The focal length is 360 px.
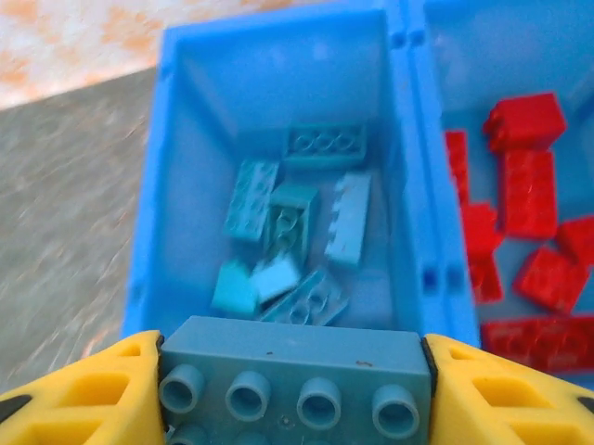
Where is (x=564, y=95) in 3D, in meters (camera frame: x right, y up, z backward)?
(0.198, 0.093, -0.269)

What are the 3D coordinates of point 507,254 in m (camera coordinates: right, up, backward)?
(0.146, -0.025, -0.255)

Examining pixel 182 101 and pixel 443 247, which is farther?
pixel 182 101

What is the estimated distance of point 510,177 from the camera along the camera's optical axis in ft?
0.84

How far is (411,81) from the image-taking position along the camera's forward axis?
0.19 m

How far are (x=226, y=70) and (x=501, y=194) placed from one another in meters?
0.22

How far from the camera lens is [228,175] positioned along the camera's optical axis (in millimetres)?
300

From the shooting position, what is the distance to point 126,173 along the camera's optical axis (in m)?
0.34

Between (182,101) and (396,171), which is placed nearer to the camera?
(396,171)

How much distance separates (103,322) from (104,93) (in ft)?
0.78

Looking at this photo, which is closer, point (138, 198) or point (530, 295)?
point (530, 295)

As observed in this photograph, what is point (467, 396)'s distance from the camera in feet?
0.21

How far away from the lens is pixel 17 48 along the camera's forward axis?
34.7cm

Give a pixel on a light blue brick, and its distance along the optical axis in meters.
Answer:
[292, 357], 0.077 meters

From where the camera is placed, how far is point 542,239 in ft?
0.82

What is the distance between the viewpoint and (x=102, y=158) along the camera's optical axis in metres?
0.35

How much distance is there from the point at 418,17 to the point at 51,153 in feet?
1.18

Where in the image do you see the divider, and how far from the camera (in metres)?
[413,185], 0.173 metres

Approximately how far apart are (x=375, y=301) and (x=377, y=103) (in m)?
0.15
